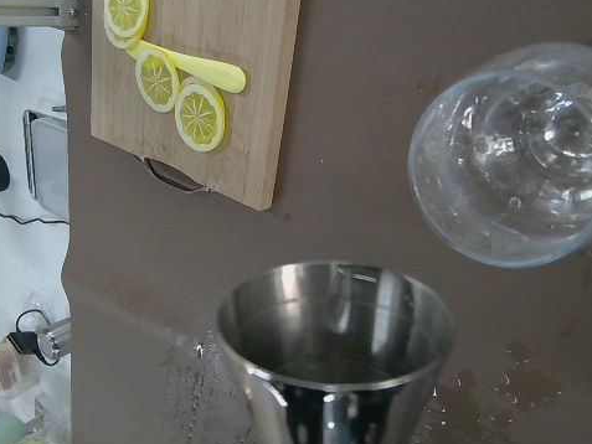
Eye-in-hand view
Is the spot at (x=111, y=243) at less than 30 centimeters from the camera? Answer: Nope.
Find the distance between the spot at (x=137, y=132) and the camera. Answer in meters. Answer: The spot at (x=137, y=132) sits about 0.56 meters away.
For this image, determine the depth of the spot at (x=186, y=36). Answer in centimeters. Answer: That's 49 centimeters.
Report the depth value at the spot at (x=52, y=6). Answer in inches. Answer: Roughly 22 inches from the viewpoint.
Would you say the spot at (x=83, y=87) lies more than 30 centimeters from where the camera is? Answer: Yep.
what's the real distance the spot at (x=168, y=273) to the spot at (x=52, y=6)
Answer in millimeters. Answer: It comes to 295 millimeters.
